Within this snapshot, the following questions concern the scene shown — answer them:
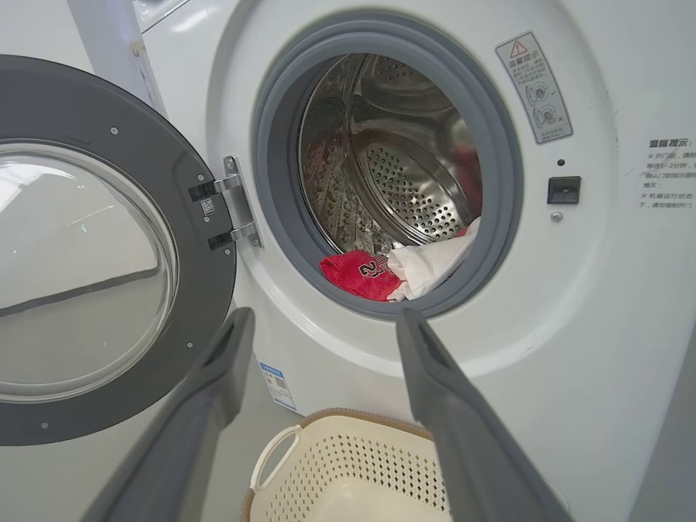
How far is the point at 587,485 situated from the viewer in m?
0.371

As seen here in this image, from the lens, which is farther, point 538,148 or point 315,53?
point 315,53

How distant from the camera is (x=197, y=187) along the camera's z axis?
44.3cm

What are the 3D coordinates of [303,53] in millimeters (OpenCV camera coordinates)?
(-44, -205, 349)

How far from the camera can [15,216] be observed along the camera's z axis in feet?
1.075

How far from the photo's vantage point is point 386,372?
1.541ft

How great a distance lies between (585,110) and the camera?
10.07 inches

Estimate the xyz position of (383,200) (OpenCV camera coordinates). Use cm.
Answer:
(7.1, -11.8, 72.7)

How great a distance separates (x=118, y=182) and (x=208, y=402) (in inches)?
15.45

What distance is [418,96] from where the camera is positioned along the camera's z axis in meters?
0.598

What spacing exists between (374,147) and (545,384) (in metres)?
0.496

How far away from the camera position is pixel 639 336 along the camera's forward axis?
0.287 m

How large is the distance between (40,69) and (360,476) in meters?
0.644

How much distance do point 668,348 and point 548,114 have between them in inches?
7.66

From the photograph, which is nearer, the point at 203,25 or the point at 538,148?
the point at 538,148

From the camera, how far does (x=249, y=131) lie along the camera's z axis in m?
0.434

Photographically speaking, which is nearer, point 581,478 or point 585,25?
point 585,25

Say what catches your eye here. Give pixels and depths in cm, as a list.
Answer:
- clothes (402,271): 47.3 cm
